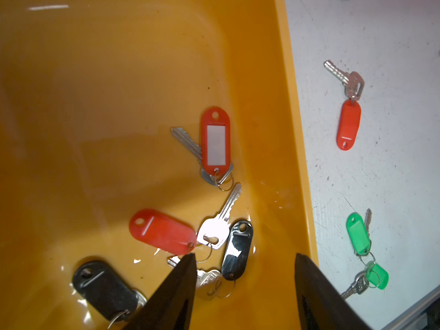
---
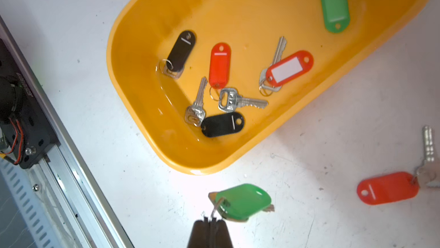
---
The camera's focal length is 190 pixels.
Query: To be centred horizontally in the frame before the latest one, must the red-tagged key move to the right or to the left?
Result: Right
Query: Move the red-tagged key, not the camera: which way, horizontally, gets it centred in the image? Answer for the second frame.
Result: Left
